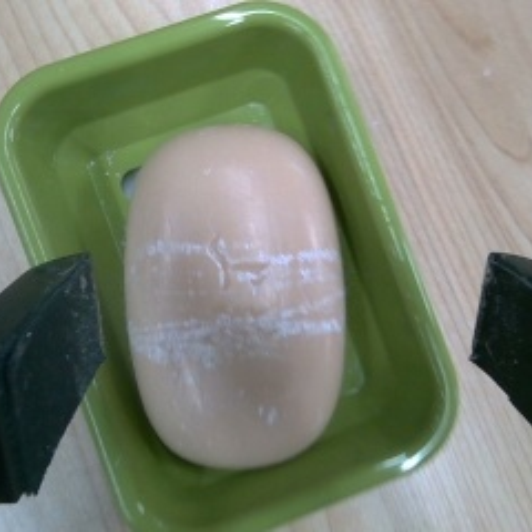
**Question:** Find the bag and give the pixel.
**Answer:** not found

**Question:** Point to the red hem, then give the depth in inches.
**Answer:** not in the image

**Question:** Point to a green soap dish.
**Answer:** column 34, row 123

